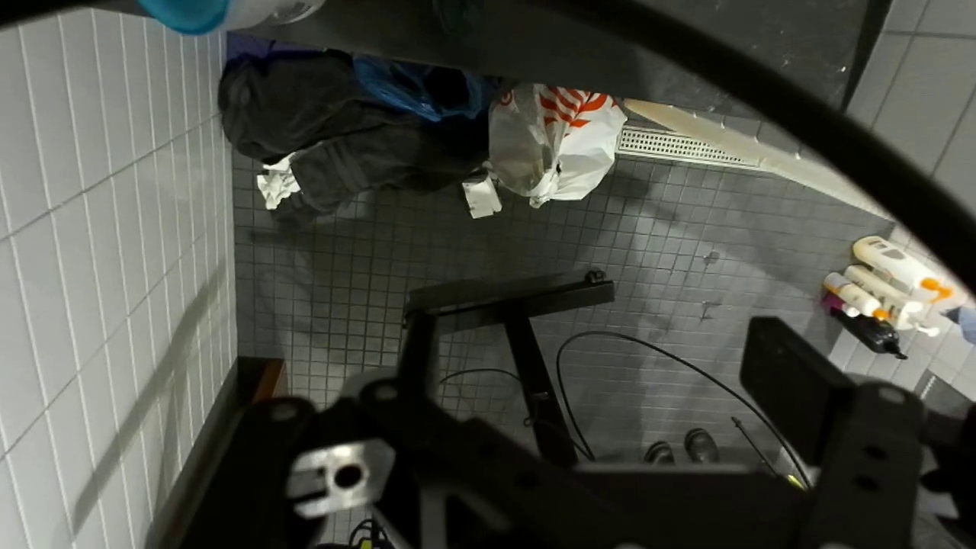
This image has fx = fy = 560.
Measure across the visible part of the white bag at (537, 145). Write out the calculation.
Physical size ≈ 33.3 cm
Endpoints: (489, 138), (614, 157)
Size in the image = √((614 - 489)² + (157 - 138)²) = 126 px
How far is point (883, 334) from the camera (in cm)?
168.1
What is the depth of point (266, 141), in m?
1.346
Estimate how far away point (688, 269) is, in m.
1.768
